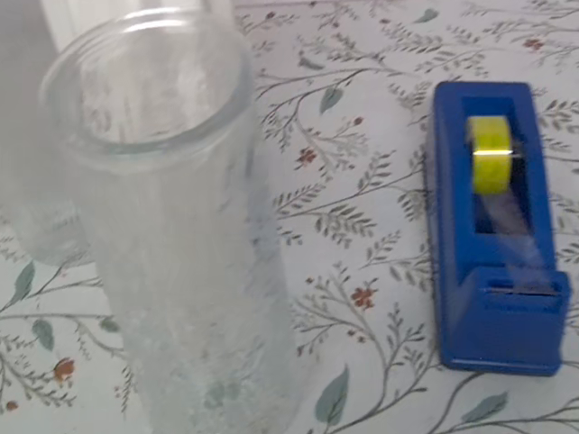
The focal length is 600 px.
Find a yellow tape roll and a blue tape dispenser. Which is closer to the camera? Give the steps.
Yellow tape roll: pixel (490, 130), depth: about 32.8 cm
Blue tape dispenser: pixel (501, 291), depth: about 28.2 cm
Comparison: 28.2 < 32.8
Answer: blue tape dispenser
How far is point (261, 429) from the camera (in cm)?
28.7
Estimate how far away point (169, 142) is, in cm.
16.7
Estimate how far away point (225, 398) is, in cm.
25.6
